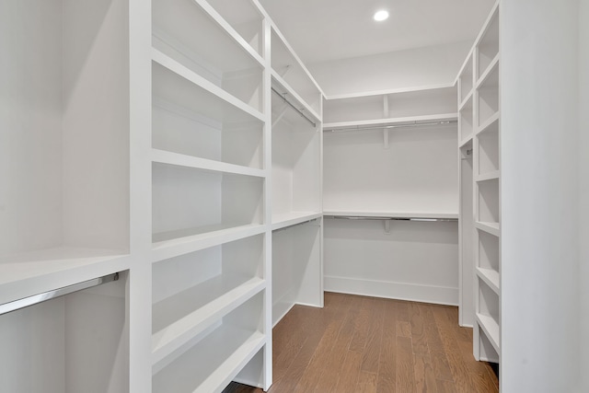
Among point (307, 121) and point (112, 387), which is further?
point (307, 121)

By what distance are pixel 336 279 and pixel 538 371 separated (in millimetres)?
1972

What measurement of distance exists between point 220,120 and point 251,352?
1.31 meters

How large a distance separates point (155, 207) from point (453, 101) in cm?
287

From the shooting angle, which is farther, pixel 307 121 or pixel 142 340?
pixel 307 121

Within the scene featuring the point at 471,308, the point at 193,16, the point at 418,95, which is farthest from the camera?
the point at 418,95

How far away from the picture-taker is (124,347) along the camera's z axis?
795 mm

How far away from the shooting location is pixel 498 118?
1.47 m

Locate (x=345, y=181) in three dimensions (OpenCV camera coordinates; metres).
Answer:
(0.58, -0.17, 3.20)

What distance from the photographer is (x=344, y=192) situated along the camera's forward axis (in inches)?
126

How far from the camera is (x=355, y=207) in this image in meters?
3.16

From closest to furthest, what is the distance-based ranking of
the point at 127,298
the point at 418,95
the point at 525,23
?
the point at 127,298, the point at 525,23, the point at 418,95

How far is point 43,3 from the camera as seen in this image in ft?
2.79

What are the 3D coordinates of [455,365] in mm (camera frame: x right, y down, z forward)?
(1043, 1100, 1831)

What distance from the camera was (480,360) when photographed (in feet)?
6.20

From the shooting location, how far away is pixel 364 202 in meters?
3.13

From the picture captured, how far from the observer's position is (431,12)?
2.32 meters

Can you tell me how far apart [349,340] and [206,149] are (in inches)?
68.4

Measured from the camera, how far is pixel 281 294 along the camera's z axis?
2652mm

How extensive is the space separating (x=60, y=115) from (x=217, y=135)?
93 cm

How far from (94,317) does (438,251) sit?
292 centimetres

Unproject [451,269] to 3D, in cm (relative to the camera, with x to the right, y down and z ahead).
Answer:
(158, 73, 285)

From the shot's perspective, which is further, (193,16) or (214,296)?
(214,296)
